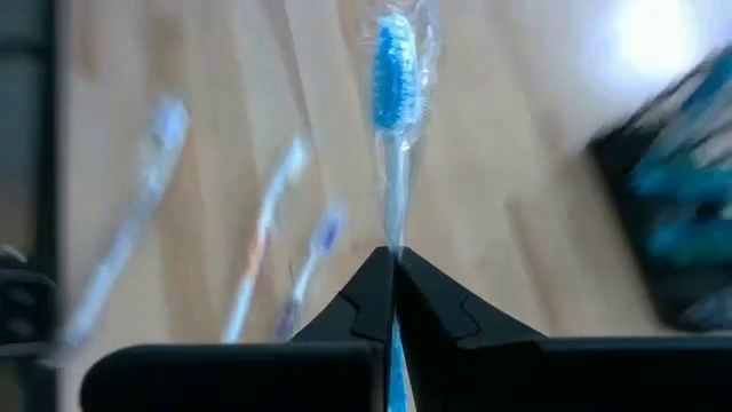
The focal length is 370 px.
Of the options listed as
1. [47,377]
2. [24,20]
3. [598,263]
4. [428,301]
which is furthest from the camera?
[24,20]

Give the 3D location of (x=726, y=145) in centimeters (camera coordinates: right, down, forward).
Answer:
(21.8, -3.4, 22.2)

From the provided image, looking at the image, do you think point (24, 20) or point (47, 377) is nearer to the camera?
point (47, 377)

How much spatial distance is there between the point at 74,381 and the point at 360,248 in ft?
0.658

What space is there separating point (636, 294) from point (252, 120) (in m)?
0.316

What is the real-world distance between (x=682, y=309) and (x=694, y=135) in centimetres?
11.6

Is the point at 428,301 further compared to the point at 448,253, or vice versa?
the point at 448,253

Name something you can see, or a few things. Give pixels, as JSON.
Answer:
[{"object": "blue toothbrush", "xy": [394, 93]}]

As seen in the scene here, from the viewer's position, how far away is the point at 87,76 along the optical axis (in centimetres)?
30.4

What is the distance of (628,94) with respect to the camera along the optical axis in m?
0.325

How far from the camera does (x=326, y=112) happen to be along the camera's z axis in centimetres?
30.4

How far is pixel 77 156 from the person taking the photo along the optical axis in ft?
0.925

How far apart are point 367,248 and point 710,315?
228 millimetres

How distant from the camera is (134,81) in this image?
0.998 ft

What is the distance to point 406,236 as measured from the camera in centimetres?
27.4

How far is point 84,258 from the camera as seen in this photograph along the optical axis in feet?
0.844

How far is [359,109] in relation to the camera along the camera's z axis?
30.7 centimetres

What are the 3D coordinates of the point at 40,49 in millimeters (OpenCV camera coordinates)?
(-271, -128, 310)
